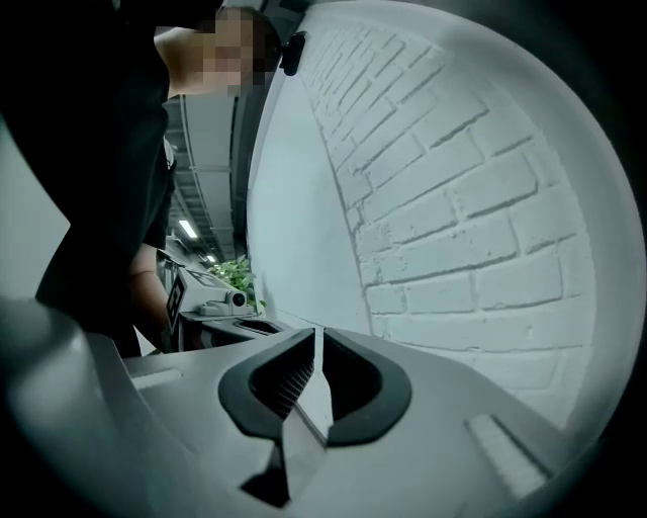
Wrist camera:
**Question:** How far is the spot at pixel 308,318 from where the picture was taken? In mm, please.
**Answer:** That's 601 millimetres.

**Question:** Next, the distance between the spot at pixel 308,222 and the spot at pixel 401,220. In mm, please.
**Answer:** It comes to 350 millimetres.

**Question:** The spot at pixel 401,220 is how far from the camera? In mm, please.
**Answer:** About 243 millimetres.

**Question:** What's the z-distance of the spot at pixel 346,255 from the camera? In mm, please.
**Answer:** Looks like 376 millimetres.

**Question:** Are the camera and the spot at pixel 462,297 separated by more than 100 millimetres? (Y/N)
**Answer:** Y

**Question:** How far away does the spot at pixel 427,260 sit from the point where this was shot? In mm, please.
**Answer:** It's about 211 millimetres away.

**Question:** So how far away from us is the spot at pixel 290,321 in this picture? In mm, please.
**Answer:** That's 815 millimetres.

